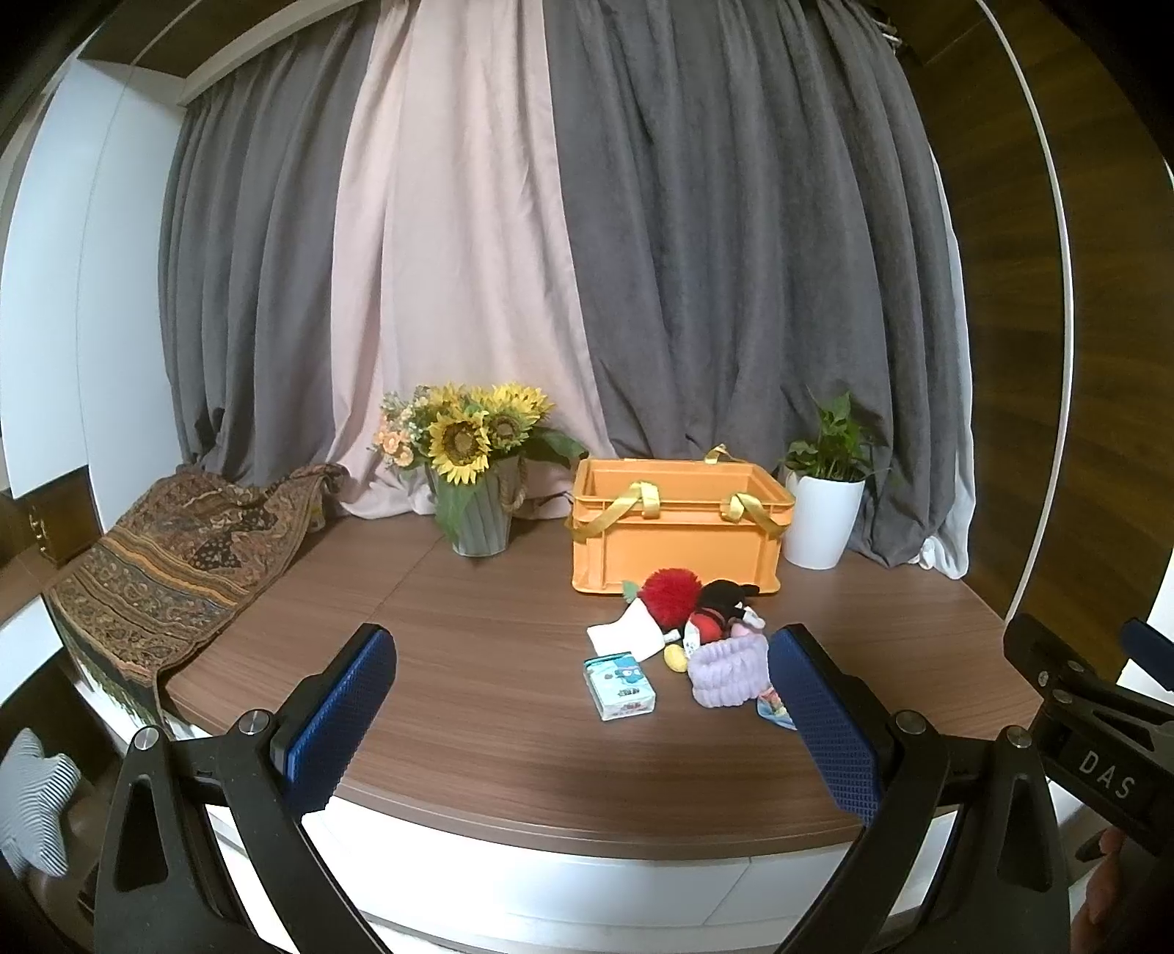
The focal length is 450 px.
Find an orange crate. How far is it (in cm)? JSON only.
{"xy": [676, 540], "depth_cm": 56.1}
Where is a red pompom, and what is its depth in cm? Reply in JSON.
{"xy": [668, 595], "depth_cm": 49.5}
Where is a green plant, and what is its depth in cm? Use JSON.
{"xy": [826, 507], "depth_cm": 59.8}
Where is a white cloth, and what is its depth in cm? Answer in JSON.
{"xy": [624, 635], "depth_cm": 49.8}
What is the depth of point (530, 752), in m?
0.35
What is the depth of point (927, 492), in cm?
56.8
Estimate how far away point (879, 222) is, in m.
0.50
